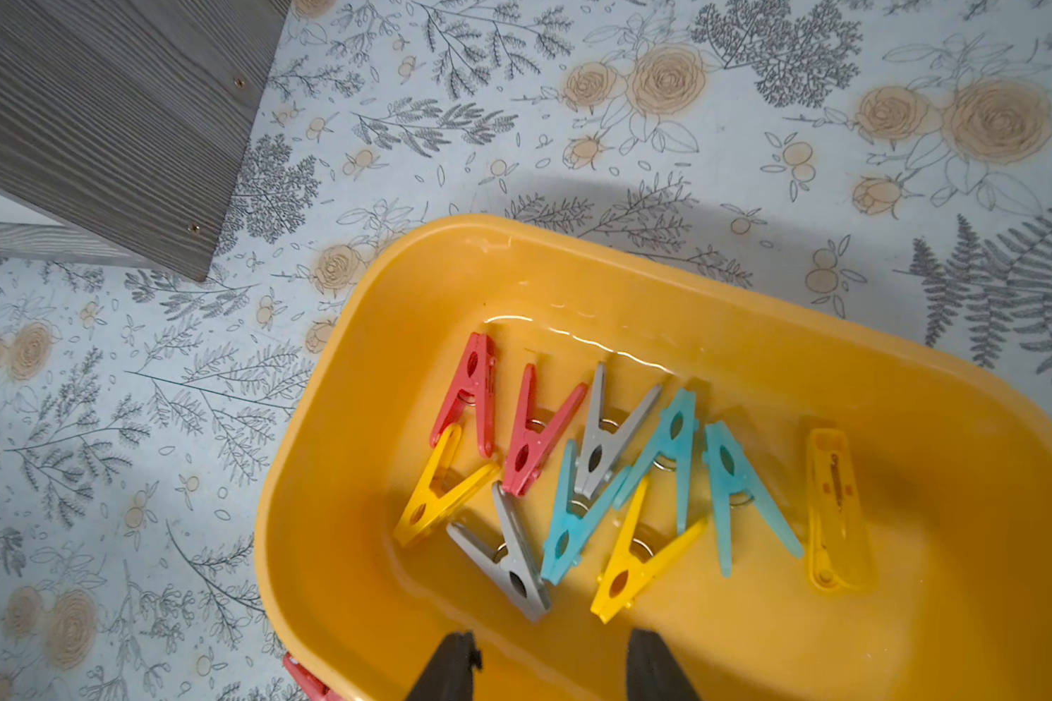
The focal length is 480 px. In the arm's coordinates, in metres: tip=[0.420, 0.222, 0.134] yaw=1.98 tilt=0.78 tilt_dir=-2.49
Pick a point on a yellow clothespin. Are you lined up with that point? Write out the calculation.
Yellow clothespin: at (633, 571)
Where the gripper would land if it went straight down: (609, 598)
Error right in the image ≈ 0.010 m
Error up in the image ≈ 0.010 m
Image right, in the arm's axes = (cos(yaw), sin(yaw)) = (cos(1.98), sin(1.98)) = (-0.398, 0.917)
Image up, in the arm's axes = (-sin(yaw), cos(yaw)) = (-0.917, -0.398)
Move = error right · image right + error up · image up = 0.010 · (-0.398, 0.917) + 0.010 · (-0.917, -0.398) = (-0.013, 0.005) m
Goal = tip + move = (0.420, 0.222) + (-0.013, 0.005) = (0.407, 0.227) m
Distance to move = √((-0.013)² + 0.005²) = 0.014 m
Lined up (within 0.02 m)? 0.014 < 0.02, so yes
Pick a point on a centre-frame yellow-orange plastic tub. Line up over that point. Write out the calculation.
Centre-frame yellow-orange plastic tub: at (911, 695)
Where the gripper would land if it went straight down: (609, 598)
Error right in the image ≈ 0.101 m
Error up in the image ≈ -0.025 m
Image right, in the arm's axes = (cos(yaw), sin(yaw)) = (cos(1.98), sin(1.98)) = (-0.398, 0.917)
Image up, in the arm's axes = (-sin(yaw), cos(yaw)) = (-0.917, -0.398)
Move = error right · image right + error up · image up = 0.101 · (-0.398, 0.917) + (-0.025) · (-0.917, -0.398) = (-0.017, 0.103) m
Goal = tip + move = (0.420, 0.222) + (-0.017, 0.103) = (0.403, 0.325) m
Distance to move = √((-0.017)² + 0.103²) = 0.104 m
Lined up already (within 0.02 m)? 0.104 ≥ 0.02, so no
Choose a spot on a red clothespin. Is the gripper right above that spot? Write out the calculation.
Red clothespin: at (530, 445)
Where the gripper would land if it went straight down: (609, 598)
Error right in the image ≈ -0.035 m
Error up in the image ≈ 0.059 m
Image right, in the arm's axes = (cos(yaw), sin(yaw)) = (cos(1.98), sin(1.98)) = (-0.398, 0.917)
Image up, in the arm's axes = (-sin(yaw), cos(yaw)) = (-0.917, -0.398)
Move = error right · image right + error up · image up = -0.035 · (-0.398, 0.917) + 0.059 · (-0.917, -0.398) = (-0.040, -0.056) m
Goal = tip + move = (0.420, 0.222) + (-0.040, -0.056) = (0.380, 0.166) m
Distance to move = √((-0.040)² + (-0.056)²) = 0.069 m
Lined up (within 0.02 m)? 0.069 ≥ 0.02, so no
